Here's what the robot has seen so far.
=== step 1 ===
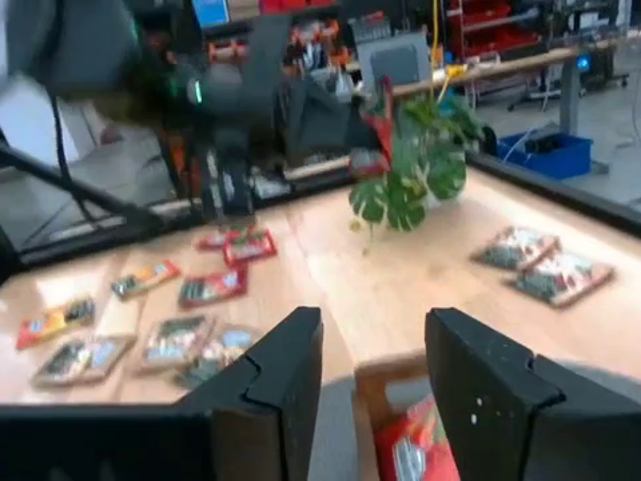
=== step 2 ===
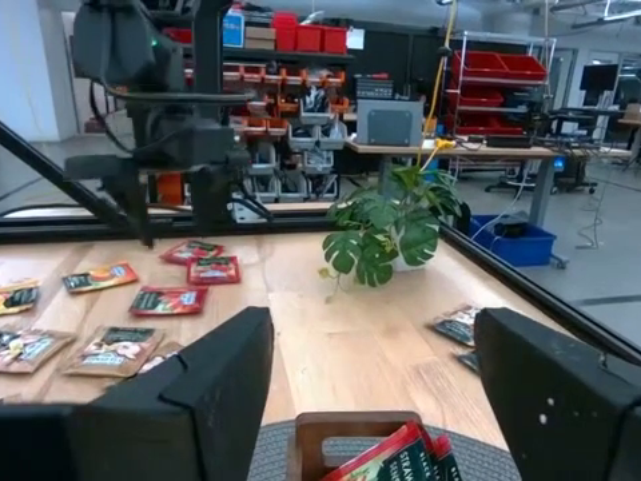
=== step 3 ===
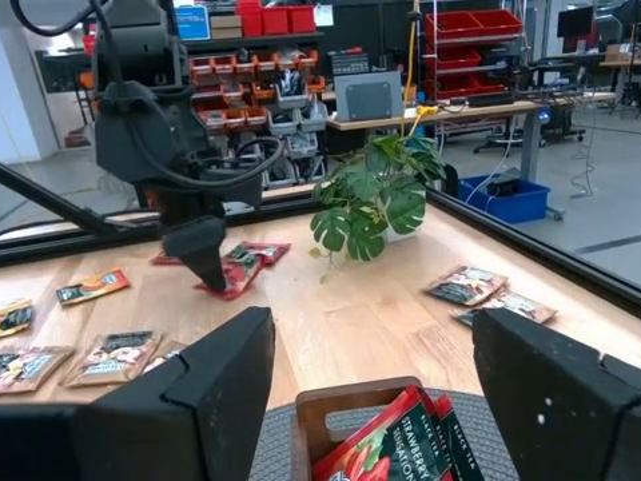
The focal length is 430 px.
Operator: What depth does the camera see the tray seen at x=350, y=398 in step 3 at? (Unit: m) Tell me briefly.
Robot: 0.23 meters, roughly.
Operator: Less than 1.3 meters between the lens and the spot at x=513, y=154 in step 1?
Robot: Nope
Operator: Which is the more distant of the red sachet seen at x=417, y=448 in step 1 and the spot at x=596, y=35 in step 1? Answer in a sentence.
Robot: The spot at x=596, y=35 in step 1 is deeper.
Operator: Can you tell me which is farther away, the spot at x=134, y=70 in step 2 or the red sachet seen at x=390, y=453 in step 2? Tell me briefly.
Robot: The spot at x=134, y=70 in step 2, by depth.
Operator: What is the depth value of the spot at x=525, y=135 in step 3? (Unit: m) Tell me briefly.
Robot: Roughly 2.88 meters from the viewpoint.
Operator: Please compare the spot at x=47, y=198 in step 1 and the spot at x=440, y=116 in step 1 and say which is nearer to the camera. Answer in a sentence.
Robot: The spot at x=440, y=116 in step 1 is closest.
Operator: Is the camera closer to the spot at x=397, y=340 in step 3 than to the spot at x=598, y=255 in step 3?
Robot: Yep
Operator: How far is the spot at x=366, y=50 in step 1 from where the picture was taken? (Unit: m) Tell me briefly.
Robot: 2.15 meters or so.
